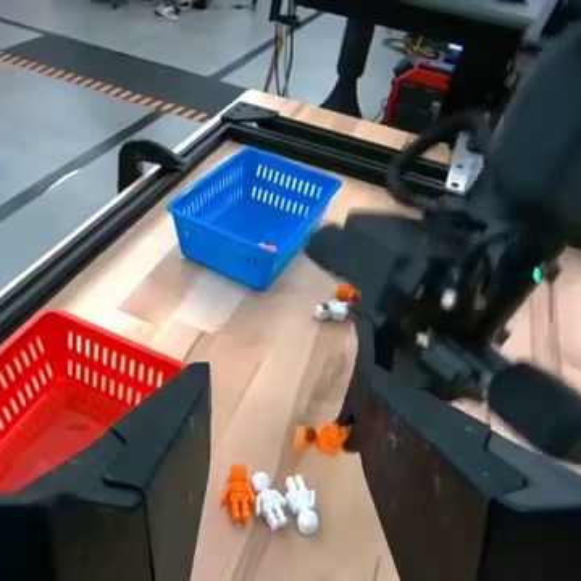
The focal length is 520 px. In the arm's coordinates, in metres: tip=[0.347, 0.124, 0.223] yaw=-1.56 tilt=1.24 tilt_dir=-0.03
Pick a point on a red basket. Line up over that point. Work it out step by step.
Red basket: pixel (44, 396)
Spot straight below the gripper: below the picture
Offset right in the picture ≈ -0.122 m
Offset up in the picture ≈ 0.163 m
Picture right, in the arm's axes = (cos(yaw), sin(yaw)) = (cos(-1.56), sin(-1.56)) = (0.011, -1.000)
Picture up, in the arm's axes = (-sin(yaw), cos(yaw)) = (1.000, 0.011)
Move = offset right · picture right + offset up · picture up = -0.122 · (0.011, -1.000) + 0.163 · (1.000, 0.011) = (0.162, 0.124) m
Target = tip + move = (0.347, 0.124) + (0.162, 0.124) = (0.509, 0.248) m
Length of the move = √(0.162² + 0.124²) = 0.204 m
Lined up already (within 0.02 m)? 0.204 ≥ 0.02, so no
